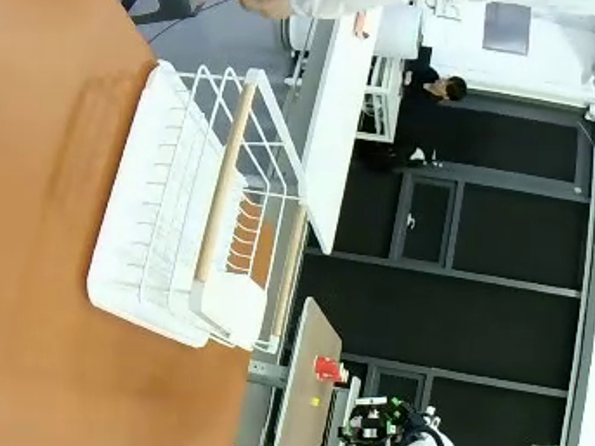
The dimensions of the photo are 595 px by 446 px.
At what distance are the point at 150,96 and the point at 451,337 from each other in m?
4.76

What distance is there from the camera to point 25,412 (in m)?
0.57

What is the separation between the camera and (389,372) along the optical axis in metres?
5.14

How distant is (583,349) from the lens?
4.85m

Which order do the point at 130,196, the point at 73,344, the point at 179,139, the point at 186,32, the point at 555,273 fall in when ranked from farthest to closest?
the point at 555,273 > the point at 186,32 > the point at 179,139 > the point at 130,196 > the point at 73,344

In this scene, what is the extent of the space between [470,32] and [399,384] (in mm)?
3272

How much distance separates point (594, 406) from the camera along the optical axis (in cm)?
463.6

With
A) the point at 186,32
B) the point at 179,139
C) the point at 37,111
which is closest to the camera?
the point at 37,111

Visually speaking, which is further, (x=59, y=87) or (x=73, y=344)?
(x=73, y=344)

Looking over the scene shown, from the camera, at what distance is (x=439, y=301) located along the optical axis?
206.61 inches

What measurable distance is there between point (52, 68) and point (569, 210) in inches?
213.88

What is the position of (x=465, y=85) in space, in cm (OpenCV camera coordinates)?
(145.4, -122.5, 531.8)

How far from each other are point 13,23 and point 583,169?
224.25 inches

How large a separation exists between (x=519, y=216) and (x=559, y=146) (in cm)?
82.0

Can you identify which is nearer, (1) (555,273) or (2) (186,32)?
(2) (186,32)

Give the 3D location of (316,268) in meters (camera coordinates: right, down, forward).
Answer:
(0.166, 0.394, 5.530)

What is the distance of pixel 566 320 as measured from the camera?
5.01m

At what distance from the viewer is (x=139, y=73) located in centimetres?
73.2

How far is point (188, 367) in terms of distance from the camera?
3.391 feet

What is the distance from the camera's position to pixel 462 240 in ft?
17.63

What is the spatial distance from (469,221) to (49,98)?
5.16m

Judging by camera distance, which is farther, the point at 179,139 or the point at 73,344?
the point at 179,139

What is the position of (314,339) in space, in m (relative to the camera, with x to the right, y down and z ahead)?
(0.069, 0.472, 2.533)
